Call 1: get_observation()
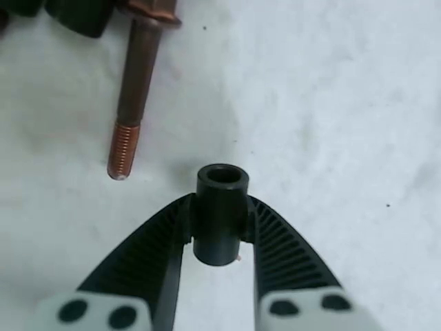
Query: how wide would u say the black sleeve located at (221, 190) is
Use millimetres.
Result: 20
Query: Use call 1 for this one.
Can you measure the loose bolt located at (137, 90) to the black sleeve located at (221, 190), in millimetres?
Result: 48
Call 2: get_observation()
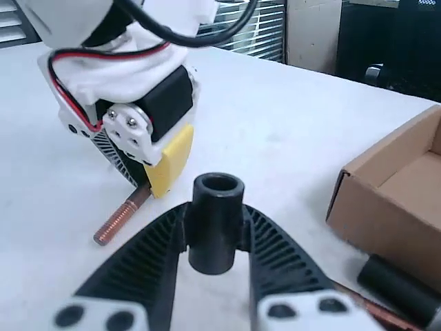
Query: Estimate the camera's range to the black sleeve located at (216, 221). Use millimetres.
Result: 117
